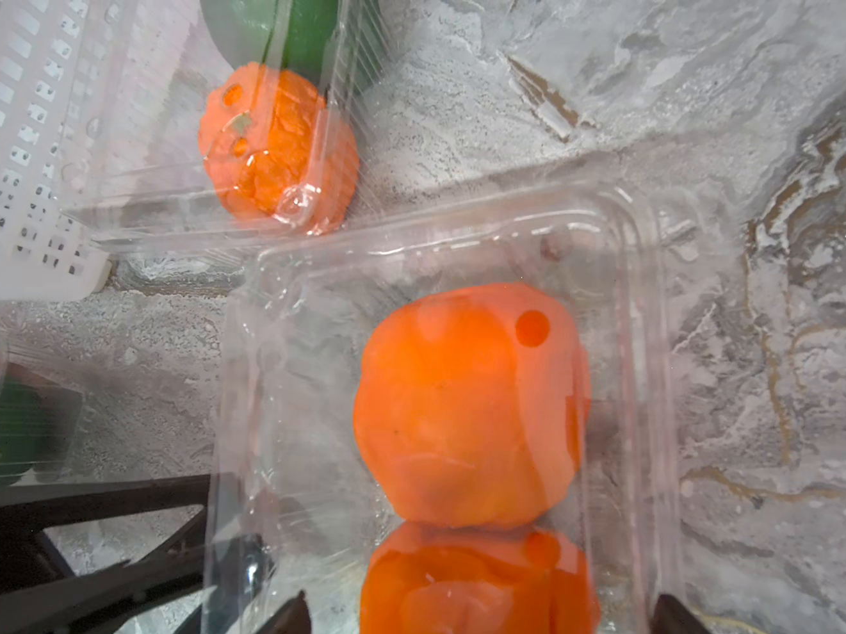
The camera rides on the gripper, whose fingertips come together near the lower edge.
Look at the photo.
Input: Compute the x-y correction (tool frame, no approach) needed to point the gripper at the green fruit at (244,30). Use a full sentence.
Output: To point right at the green fruit at (244,30), I need to shift 3.8 inches left and 5.0 inches up.
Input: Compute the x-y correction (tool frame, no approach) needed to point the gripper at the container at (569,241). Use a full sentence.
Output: To point right at the container at (569,241), I need to shift 1.5 inches right and 2.2 inches up.
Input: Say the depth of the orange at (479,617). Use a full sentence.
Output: The image puts the orange at (479,617) at a depth of 4.2 inches.
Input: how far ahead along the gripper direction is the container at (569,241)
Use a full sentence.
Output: To be level with the container at (569,241), the gripper must still advance 4.7 inches.
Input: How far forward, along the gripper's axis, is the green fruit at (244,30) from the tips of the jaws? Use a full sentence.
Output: The approach-axis offset between the TCP and the green fruit at (244,30) is 6.2 inches.
